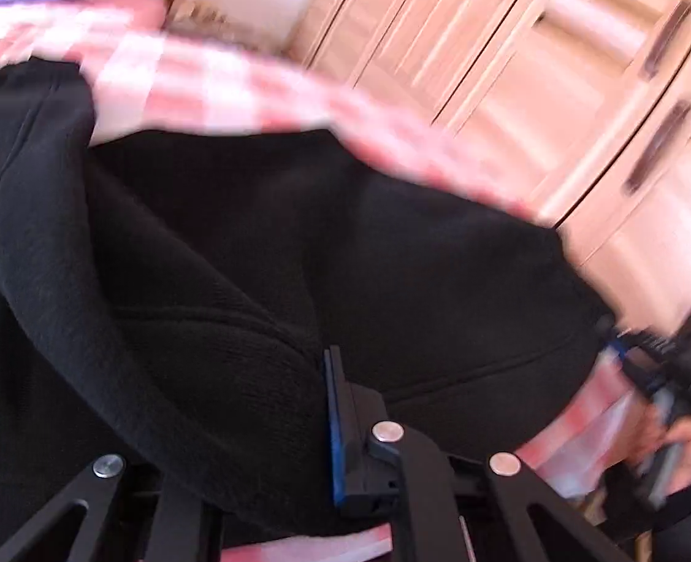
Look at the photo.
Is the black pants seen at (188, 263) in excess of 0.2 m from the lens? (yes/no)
No
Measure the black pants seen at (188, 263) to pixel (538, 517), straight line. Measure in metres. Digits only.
0.130
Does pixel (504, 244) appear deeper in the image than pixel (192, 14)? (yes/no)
No
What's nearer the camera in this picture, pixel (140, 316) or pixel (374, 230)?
pixel (140, 316)
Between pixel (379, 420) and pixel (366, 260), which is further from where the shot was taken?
pixel (366, 260)
